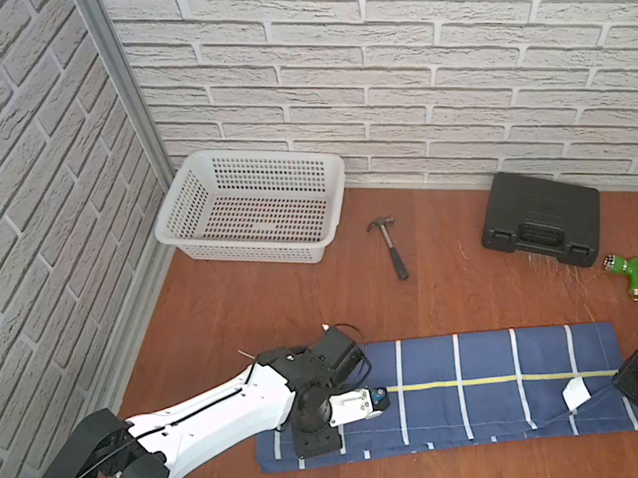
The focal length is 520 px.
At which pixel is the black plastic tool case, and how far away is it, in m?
(560, 219), 1.101 m
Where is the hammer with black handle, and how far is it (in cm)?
(383, 223), 115.0 cm
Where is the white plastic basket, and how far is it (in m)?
(225, 205), 1.190 m
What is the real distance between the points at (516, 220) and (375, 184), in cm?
36.1
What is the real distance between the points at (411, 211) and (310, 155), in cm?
26.1
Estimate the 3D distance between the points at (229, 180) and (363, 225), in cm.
32.3
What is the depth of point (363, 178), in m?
1.256
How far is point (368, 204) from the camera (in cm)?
121.4
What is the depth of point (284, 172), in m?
1.171
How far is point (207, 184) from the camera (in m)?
1.180
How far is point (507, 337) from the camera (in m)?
0.958
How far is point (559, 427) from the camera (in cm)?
86.5
